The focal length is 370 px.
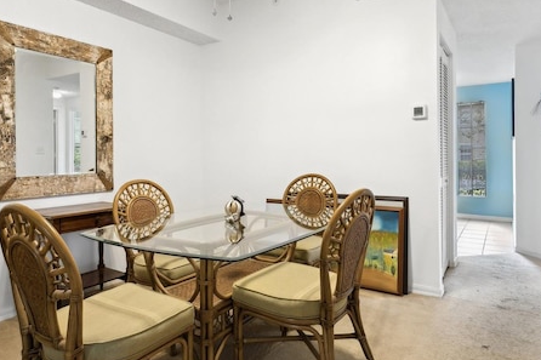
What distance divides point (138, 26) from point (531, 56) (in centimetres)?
435

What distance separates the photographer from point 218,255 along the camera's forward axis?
5.17ft

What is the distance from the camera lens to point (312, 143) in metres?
3.67

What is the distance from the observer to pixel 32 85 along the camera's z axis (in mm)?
2798

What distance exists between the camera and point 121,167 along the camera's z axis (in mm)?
3508

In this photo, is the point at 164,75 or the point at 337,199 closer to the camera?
the point at 337,199

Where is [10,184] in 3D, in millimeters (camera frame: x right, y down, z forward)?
(-1877, 32, 2678)

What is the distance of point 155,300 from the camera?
1.68 meters

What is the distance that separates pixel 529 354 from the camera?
86.7 inches

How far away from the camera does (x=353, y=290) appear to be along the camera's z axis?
192 cm

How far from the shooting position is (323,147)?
3.61 m

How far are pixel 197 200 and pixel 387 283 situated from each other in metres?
2.28

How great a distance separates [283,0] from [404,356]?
3.31 meters

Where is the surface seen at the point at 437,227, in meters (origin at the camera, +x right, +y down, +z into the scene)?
(1.37, 0.38, 3.09)

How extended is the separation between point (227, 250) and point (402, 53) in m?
2.42

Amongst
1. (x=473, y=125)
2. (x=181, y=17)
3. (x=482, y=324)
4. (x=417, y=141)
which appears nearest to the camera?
(x=482, y=324)

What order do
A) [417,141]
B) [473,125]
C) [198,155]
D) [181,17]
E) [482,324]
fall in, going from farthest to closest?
1. [473,125]
2. [198,155]
3. [181,17]
4. [417,141]
5. [482,324]

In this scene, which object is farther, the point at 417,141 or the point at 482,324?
the point at 417,141

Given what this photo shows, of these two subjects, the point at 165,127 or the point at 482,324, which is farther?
the point at 165,127

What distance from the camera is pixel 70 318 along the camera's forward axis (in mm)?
1243

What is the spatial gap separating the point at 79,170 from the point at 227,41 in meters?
2.12

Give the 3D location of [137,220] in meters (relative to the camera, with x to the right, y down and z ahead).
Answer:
(-0.90, 0.27, 2.54)

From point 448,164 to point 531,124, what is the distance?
4.50 ft
